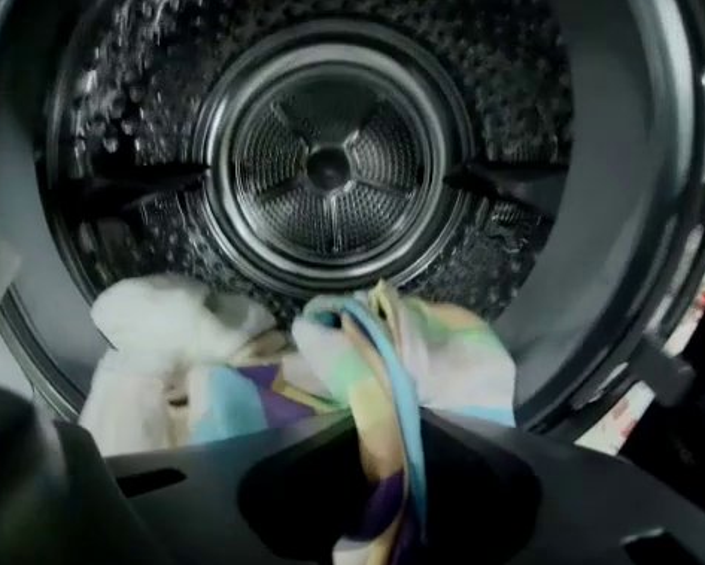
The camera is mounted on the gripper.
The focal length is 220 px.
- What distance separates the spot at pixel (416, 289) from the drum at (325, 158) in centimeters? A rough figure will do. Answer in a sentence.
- A string stretched from the spot at pixel (416, 289) to the drum at (325, 158) would measure 34 centimeters.
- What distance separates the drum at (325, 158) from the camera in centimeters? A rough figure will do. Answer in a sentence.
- Along the camera's viewing axis, the drum at (325, 158) is 45 centimeters out.
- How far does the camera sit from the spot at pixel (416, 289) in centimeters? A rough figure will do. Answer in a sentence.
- In this image, the depth of the spot at pixel (416, 289) is roughly 49 centimeters.
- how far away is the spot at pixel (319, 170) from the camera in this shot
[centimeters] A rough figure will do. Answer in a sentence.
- The spot at pixel (319, 170) lies at roughly 46 centimeters from the camera.
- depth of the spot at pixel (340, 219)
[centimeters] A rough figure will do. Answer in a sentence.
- In camera coordinates, the spot at pixel (340, 219) has a depth of 49 centimeters.
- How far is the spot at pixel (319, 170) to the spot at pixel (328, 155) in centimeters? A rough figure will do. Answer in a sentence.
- The distance of the spot at pixel (319, 170) from the spot at pixel (328, 155) is about 4 centimeters.
